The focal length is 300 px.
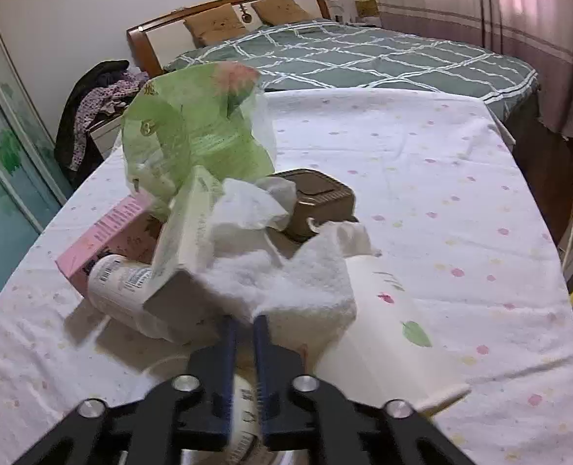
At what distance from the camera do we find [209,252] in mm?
127

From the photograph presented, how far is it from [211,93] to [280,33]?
2.270 meters

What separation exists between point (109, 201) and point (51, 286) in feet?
0.454

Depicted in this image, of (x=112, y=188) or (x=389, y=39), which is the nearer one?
(x=112, y=188)

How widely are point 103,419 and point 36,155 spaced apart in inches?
70.57

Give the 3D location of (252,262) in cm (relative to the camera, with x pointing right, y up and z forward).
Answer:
(-1.5, -1.3, 13.4)

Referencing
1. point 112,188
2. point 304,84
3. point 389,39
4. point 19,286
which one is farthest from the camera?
point 389,39

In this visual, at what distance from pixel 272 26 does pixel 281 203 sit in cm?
267.1

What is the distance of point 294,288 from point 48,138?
2.415m

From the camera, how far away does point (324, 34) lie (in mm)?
2035

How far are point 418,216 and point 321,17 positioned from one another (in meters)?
3.154

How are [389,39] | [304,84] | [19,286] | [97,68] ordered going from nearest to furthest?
[19,286] → [304,84] → [97,68] → [389,39]

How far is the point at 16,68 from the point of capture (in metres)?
1.271

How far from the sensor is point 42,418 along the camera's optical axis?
0.142m

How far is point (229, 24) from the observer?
1.954 m

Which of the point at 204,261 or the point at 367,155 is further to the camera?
the point at 367,155

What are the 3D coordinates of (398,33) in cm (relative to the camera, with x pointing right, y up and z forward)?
(96.0, 160.1, 192.4)

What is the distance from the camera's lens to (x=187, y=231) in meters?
0.128

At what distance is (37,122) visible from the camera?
59.36 inches

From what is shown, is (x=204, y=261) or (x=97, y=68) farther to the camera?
(x=97, y=68)

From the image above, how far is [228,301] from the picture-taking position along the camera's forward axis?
11.4 cm

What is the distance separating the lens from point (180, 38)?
6.266 ft

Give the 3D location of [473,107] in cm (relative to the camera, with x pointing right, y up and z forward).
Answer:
(27.2, 17.8, 34.0)
